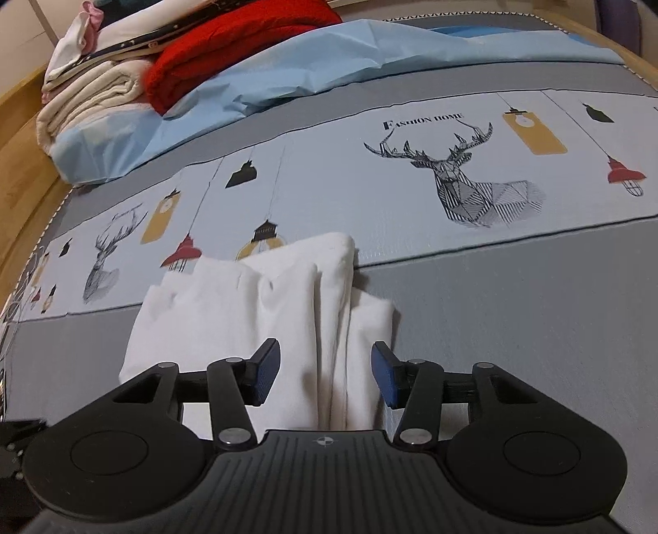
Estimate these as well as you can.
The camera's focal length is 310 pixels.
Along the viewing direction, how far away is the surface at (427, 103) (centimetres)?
42.9 cm from the camera.
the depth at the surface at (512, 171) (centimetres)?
Somewhere near 29.6 cm.
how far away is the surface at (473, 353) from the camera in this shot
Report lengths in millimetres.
210 mm from the camera.
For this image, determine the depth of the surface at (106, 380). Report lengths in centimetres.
It's roughly 31.5 cm from the lens.
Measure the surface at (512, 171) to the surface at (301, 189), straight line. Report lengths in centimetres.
Roughly 26.7 cm.
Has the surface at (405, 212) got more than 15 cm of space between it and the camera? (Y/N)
Y.
